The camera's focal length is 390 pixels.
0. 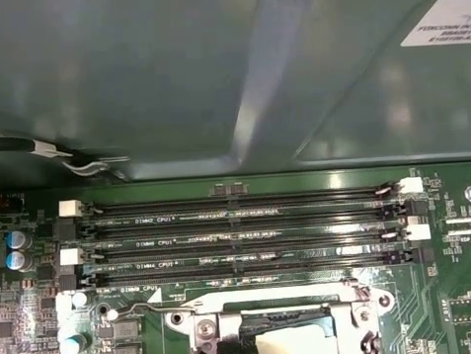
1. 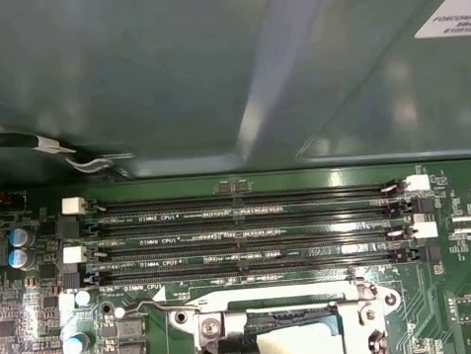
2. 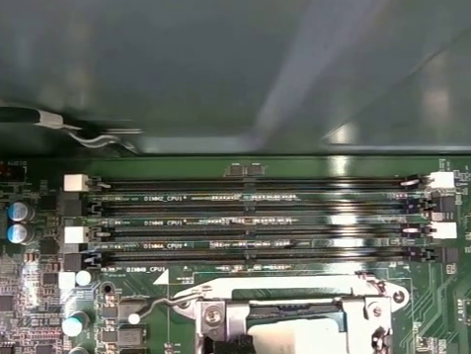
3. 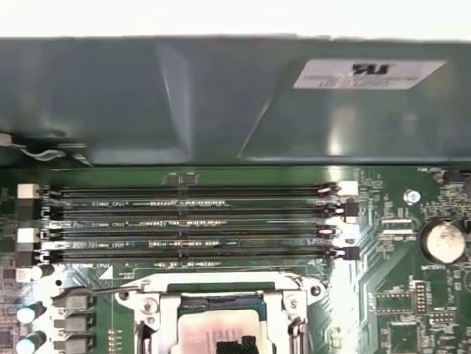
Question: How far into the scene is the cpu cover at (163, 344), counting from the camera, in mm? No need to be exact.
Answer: 177

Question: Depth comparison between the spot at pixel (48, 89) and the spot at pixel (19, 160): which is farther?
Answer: spot at pixel (19, 160)

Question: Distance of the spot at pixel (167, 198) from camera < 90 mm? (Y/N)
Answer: N.

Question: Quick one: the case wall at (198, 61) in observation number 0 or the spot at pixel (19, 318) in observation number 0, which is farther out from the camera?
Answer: spot at pixel (19, 318) in observation number 0

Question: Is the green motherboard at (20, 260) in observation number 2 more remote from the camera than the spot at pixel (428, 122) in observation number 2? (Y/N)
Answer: Y.

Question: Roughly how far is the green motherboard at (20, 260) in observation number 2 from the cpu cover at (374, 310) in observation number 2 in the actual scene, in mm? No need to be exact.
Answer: 152

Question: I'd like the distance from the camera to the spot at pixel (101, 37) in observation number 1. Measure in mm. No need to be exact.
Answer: 84

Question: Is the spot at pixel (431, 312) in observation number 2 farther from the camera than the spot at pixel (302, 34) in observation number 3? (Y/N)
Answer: Y.

